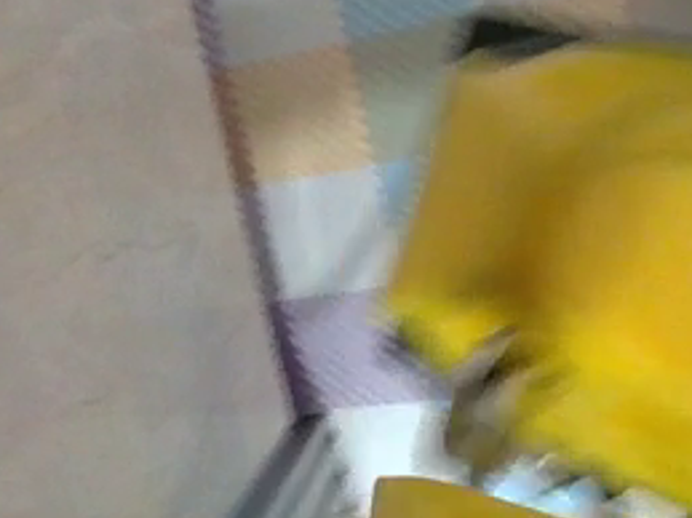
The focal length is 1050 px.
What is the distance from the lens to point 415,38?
2.338 feet

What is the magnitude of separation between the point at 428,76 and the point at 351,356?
214mm

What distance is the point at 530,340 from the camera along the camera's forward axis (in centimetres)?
10.7

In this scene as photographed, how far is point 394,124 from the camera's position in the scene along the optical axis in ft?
2.404

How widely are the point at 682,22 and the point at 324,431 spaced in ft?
2.102

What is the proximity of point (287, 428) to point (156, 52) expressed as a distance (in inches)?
11.10

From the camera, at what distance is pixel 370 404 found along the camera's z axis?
2.631 ft

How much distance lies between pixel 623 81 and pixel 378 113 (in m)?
0.603

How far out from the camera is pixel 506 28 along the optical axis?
0.604ft

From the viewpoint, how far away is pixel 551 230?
10.1 centimetres

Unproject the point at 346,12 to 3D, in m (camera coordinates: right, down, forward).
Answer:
(0.000, -0.170, 0.717)

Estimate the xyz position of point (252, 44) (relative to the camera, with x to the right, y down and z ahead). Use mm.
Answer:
(-66, -153, 738)

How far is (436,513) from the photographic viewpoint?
86mm

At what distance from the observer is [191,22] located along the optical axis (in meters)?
0.657

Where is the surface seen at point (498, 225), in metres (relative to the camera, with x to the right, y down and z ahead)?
(0.015, -0.004, 0.109)

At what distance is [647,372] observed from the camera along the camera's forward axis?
4.10 inches
